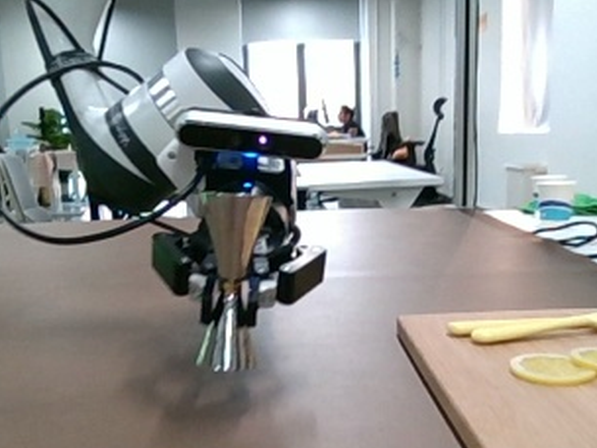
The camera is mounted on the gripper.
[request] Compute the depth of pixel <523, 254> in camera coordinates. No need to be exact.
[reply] 111 cm
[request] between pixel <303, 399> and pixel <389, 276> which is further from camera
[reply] Pixel <389, 276>
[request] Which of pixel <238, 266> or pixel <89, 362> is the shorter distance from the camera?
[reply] Pixel <238, 266>
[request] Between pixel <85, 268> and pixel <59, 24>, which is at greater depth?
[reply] Pixel <85, 268>
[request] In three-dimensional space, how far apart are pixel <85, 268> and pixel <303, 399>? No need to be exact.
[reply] 67 cm
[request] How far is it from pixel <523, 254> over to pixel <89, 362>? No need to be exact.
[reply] 70 cm
